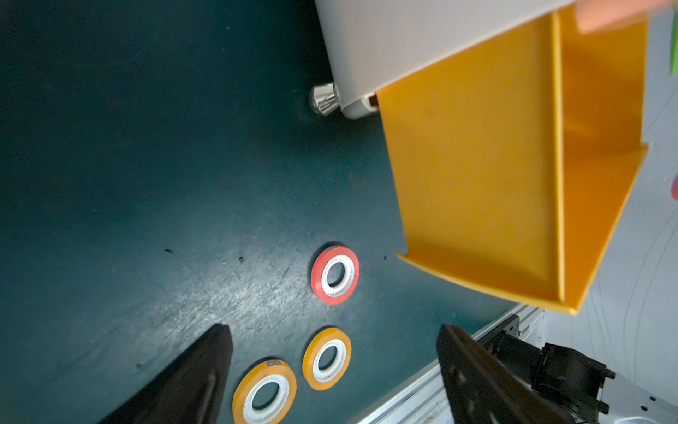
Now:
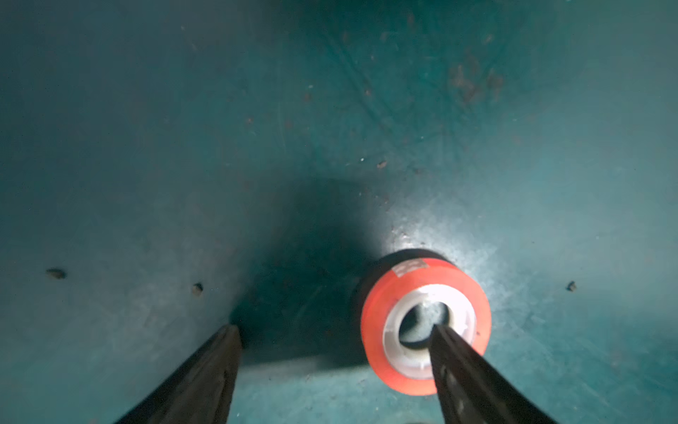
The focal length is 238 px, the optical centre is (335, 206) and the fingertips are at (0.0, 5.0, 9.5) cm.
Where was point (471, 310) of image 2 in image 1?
[353, 266]
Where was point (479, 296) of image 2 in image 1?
[355, 260]
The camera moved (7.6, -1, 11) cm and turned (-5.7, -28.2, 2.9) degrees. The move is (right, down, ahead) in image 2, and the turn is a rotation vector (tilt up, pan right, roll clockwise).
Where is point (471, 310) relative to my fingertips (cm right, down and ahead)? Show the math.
Same point in image 1: (353, 266)
Lens distortion: small
Corrected for the turn = (353, 266) rotated by (5.7, 28.2, -2.9) degrees = (488, 245)
Parallax in y = 245 - 310 = -65 px
Pixels from centre = 245 - 206 = 39 px
Depth = (focal length × move down - pixels from centre × move ahead) / parallax = (238 × (-1) - 39 × 11) / (-65) = (-238 - 429) / (-65) = -667 / (-65) = 10.3 cm
Right of the camera ≈ 5.9 cm
Down from the camera ≈ 4.3 cm
From the fingertips = (right, down, depth) - fingertips = (5.9, 4.3, 10.3) - (0.0, 5.0, 9.5) = (5.9, -0.7, 0.8) cm
Is that point where the fingertips would close? no
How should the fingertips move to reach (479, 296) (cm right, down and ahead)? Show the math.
Same point in image 1: (355, 260)
Lens distortion: small
Corrected for the turn = (355, 260) rotated by (5.7, 28.2, -2.9) degrees = (491, 238)
Parallax in y = 238 - 296 = -58 px
Pixels from centre = 238 - 206 = 32 px
Depth = (focal length × move down - pixels from centre × move ahead) / parallax = (238 × (-1) - 32 × 11) / (-58) = (-238 - 352) / (-58) = -590 / (-58) = 10.2 cm
Right of the camera ≈ 6.2 cm
Down from the camera ≈ 3.6 cm
From the fingertips = (right, down, depth) - fingertips = (6.2, 3.6, 10.2) - (0.0, 5.0, 9.5) = (6.2, -1.4, 0.7) cm
Is that point where the fingertips would close? no
